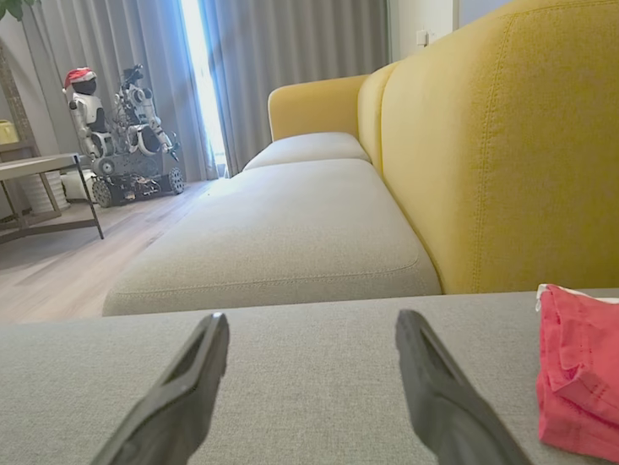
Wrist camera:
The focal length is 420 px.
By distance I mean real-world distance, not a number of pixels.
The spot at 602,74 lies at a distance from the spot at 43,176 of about 3.45 metres.
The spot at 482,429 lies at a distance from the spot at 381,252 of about 0.62 metres.
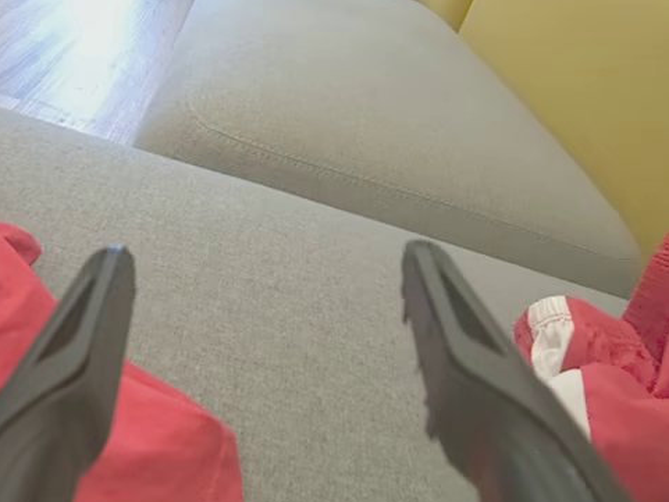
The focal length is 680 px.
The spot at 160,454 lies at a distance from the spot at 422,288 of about 0.16 metres.
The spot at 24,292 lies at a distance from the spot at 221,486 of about 0.11 metres.
